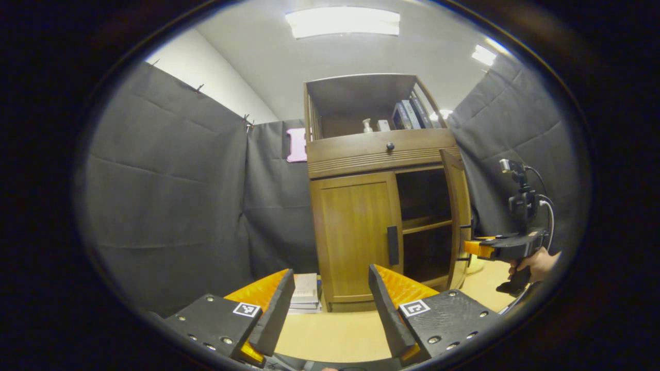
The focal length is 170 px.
Operator: between the point at (239, 279) and the brown wooden shoe cabinet seen at (381, 154) which is further from camera
Robot: point at (239, 279)
Operator: Which one is more distant from the lens: the point at (373, 201) or the point at (253, 274)?
Robot: point at (253, 274)
Operator: Is the point at (218, 108) nearer the camera than the point at (338, 290), or is it the reverse?
Robot: point at (338, 290)
Operator: Where along the depth axis is the point at (267, 274), counting from the camera, in inches? Leave out the unit.
Robot: 40.5
Operator: What's the depth to the point at (216, 112), in inches? Leave out the unit.
Robot: 38.2
